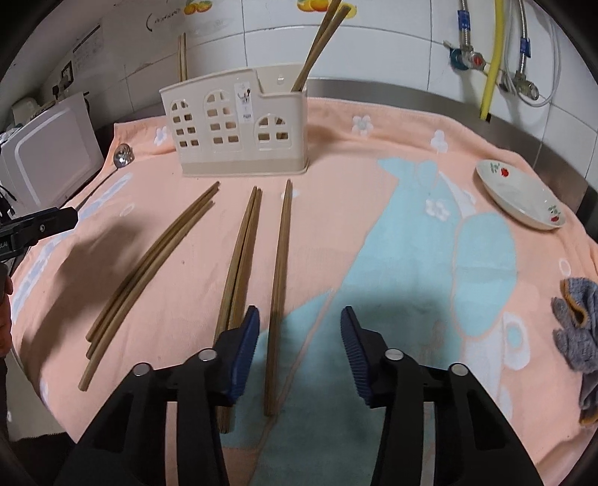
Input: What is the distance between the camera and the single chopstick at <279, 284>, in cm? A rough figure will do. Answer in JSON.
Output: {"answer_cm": 17}
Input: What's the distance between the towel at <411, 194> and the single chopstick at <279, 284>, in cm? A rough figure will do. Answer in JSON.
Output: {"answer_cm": 20}
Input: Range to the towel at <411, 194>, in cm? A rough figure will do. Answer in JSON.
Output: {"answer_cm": 25}
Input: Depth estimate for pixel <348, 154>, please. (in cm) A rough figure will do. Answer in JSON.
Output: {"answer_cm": 32}
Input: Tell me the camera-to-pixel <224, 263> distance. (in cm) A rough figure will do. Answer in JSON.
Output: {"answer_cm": 19}
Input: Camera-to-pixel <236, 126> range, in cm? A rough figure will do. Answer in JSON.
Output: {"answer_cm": 24}
